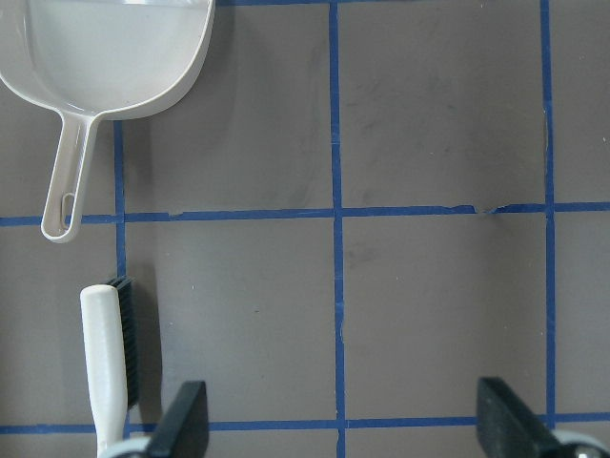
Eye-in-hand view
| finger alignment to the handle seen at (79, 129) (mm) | 238 to the left; 131 up |
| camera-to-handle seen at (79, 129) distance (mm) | 434 |
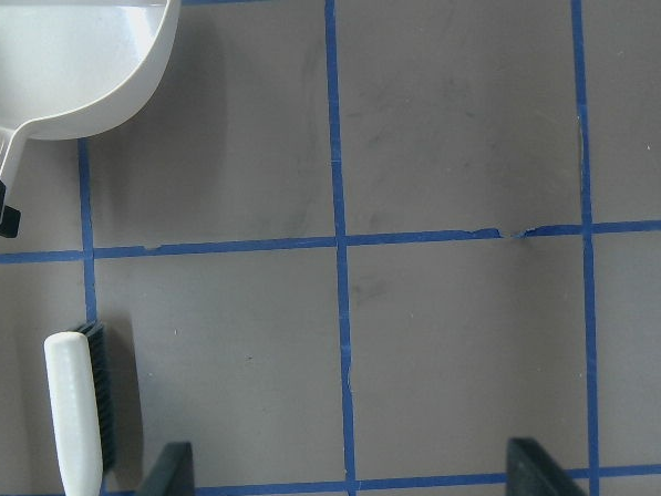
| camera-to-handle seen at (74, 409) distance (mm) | 442 |
